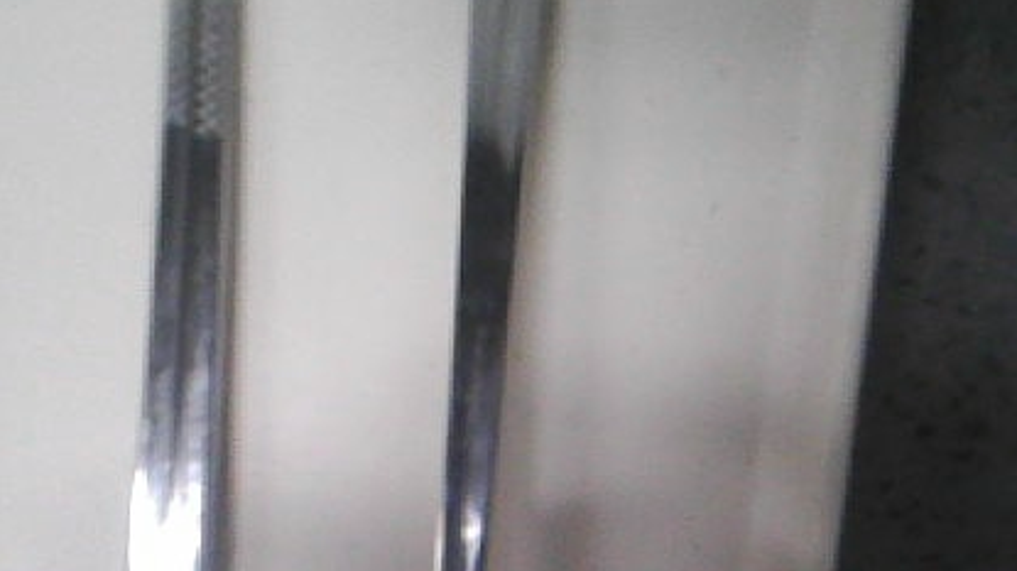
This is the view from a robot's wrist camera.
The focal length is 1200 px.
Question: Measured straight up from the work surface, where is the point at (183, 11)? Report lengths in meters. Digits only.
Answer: 0.000

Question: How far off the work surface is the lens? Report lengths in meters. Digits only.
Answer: 0.153

